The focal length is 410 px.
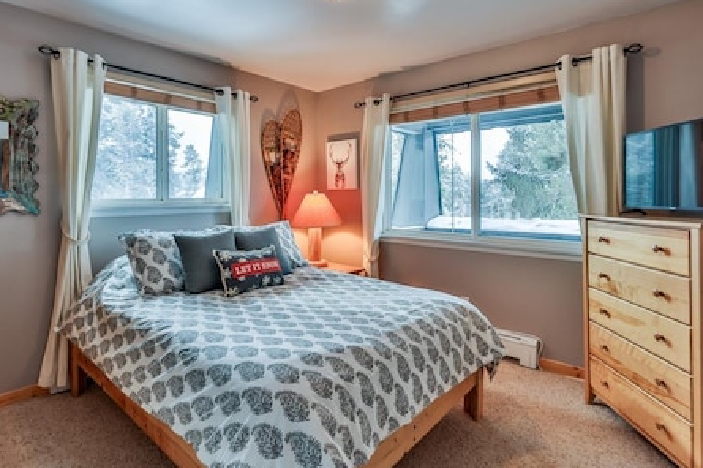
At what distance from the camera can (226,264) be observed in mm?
2447

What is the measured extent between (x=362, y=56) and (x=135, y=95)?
5.82ft

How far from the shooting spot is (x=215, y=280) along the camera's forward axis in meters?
2.46

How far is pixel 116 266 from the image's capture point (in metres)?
2.51

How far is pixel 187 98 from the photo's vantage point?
312 centimetres

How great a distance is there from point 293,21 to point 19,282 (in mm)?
2361

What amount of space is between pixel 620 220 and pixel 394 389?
1487 mm

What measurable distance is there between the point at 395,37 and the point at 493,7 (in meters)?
0.69

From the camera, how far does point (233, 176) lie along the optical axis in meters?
3.37

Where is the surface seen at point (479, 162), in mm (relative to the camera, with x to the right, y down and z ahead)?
(1021, -588, 3365)

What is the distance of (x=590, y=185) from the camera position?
2.74 m

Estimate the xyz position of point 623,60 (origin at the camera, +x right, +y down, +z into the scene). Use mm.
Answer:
(1654, -1066, 2594)

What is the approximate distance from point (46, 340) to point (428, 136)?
130 inches

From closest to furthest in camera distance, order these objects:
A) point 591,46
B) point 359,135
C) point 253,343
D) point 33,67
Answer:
point 253,343 < point 33,67 < point 591,46 < point 359,135

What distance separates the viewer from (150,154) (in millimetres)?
3013

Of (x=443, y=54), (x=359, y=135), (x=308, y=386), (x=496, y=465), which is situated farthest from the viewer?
(x=359, y=135)

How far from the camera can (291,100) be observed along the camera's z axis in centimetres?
402

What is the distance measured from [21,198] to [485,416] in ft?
9.87

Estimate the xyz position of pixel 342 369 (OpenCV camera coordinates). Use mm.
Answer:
(-42, 494, 1501)

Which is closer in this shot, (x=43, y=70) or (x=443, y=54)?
(x=43, y=70)

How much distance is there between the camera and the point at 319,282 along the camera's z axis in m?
2.73

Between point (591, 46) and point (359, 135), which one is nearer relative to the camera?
point (591, 46)

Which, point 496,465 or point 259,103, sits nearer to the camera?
point 496,465
